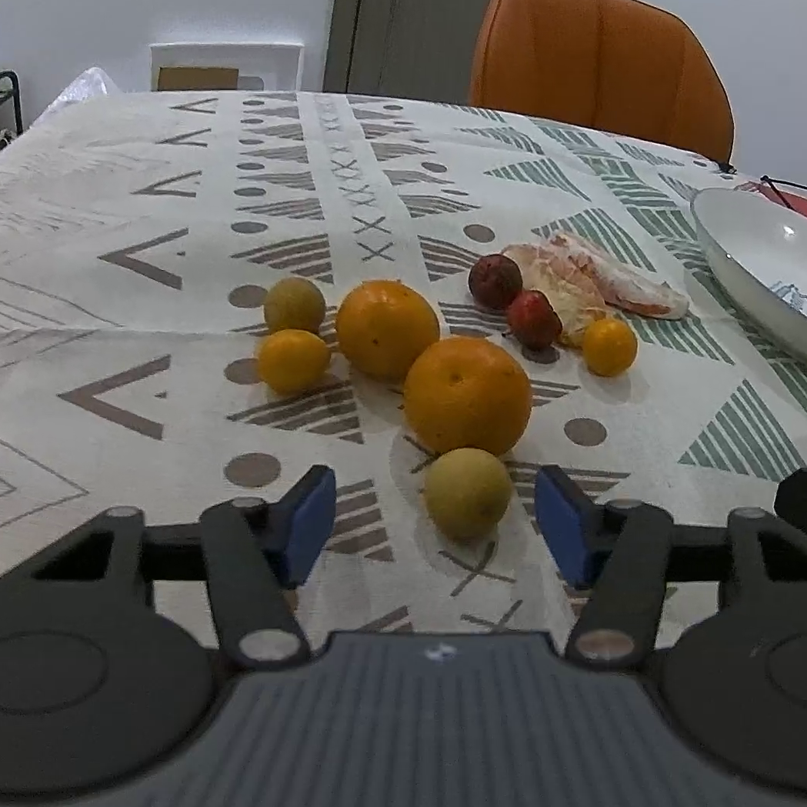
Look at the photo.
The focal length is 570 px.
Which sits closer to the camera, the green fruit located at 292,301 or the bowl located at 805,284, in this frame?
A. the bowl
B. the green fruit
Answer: B
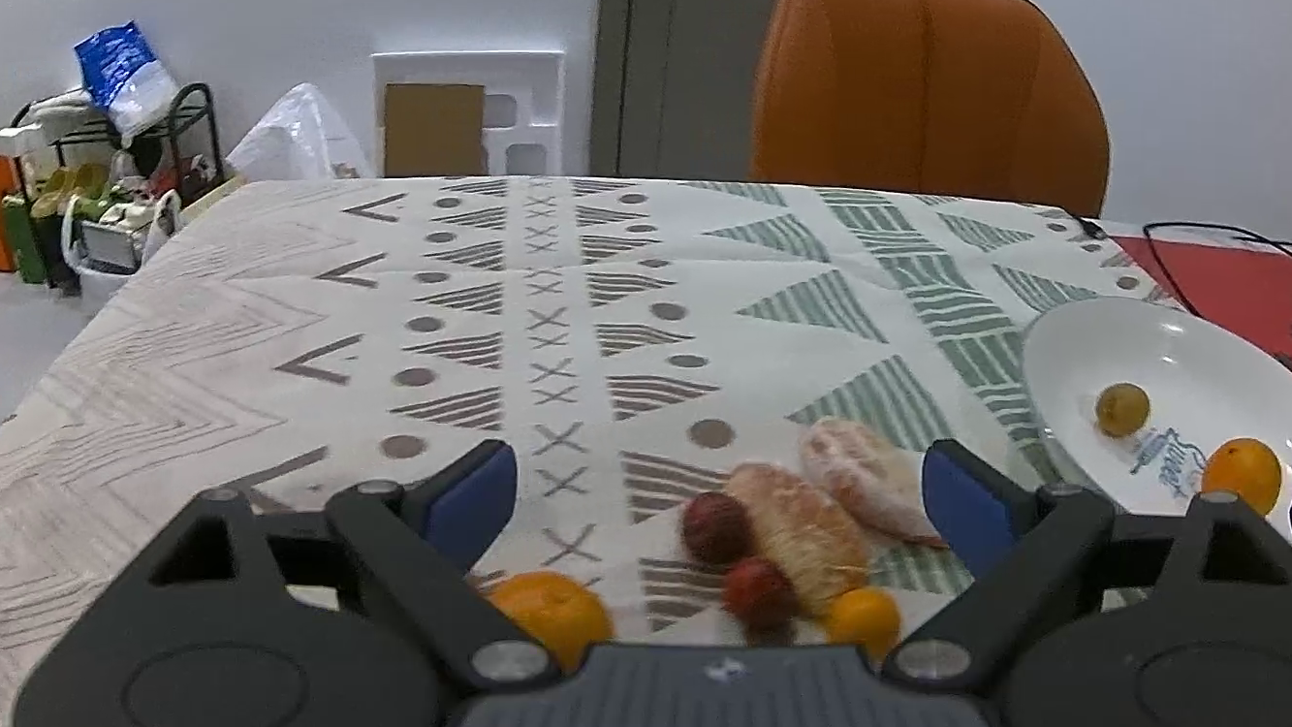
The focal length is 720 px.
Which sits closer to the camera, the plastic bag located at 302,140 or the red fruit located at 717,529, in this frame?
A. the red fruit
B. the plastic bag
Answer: A
